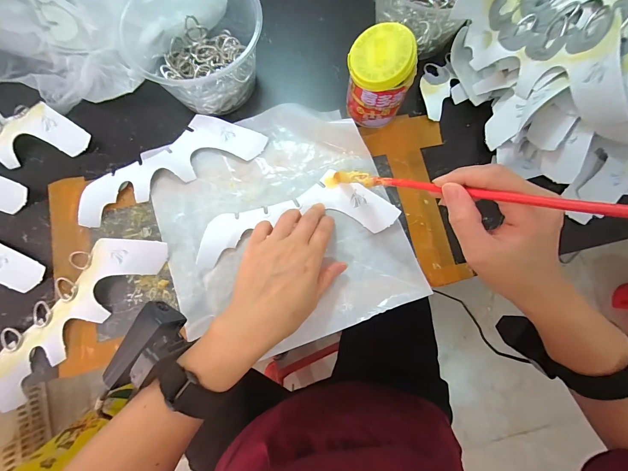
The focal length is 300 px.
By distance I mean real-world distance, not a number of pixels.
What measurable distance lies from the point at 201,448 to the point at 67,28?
2.088 feet

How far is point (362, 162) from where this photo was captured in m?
0.351

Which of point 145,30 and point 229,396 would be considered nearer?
point 145,30

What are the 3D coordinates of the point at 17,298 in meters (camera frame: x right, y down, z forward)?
(-0.327, 0.070, 0.327)

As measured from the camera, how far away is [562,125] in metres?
0.289

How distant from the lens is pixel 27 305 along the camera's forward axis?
0.328m

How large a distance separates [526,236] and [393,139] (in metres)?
0.207

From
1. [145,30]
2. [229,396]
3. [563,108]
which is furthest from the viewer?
[229,396]

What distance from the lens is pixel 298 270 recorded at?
26.7cm

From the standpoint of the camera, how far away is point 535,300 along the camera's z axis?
22.7 centimetres

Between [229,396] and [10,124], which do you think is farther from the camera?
[229,396]

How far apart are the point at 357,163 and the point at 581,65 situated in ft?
0.713

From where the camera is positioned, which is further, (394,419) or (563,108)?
(394,419)

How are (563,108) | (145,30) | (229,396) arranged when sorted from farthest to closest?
(229,396)
(145,30)
(563,108)

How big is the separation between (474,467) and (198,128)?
1221mm

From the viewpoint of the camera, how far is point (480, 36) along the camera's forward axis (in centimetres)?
34.5

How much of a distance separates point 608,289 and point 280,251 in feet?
4.681

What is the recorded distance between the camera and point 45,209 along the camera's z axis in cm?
34.8

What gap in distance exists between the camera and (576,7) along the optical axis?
28.7 cm

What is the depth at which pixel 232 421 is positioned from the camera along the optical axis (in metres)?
0.533

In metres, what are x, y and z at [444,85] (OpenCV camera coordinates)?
(0.164, -0.188, 0.370)

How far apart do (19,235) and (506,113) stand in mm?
572

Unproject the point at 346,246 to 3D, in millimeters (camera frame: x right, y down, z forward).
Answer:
(36, 13, 334)
